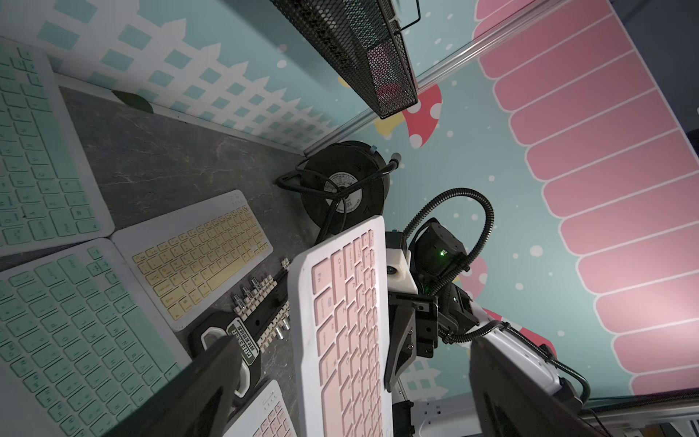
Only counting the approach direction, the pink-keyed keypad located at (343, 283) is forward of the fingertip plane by 2.1 in.
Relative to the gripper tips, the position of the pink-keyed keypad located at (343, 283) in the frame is higher.
